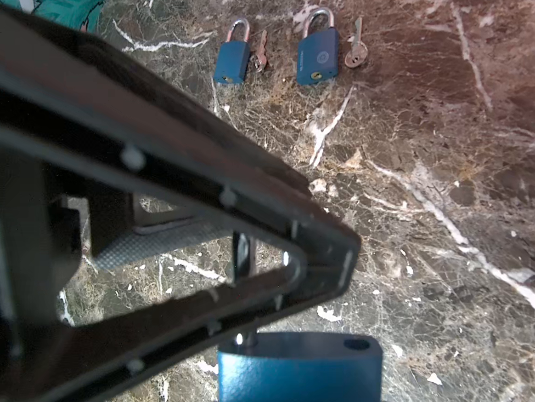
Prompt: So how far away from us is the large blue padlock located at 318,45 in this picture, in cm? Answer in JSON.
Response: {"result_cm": 26.8}

